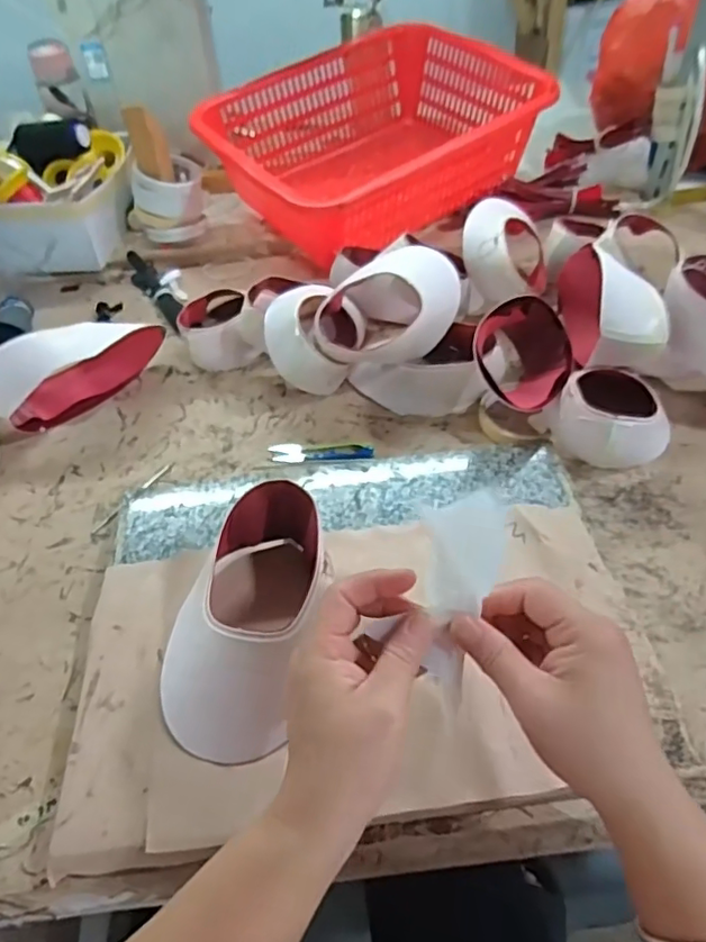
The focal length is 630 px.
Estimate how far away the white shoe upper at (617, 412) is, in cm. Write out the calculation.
Edge pixels: (549, 426), (670, 426)
Physical span ~ 11.3 cm
Apparent span = 670 - 549 = 121 px
Distance from the camera = focal length * physical span / apparent span = 630 * 11.3 / 121 = 58.8 cm
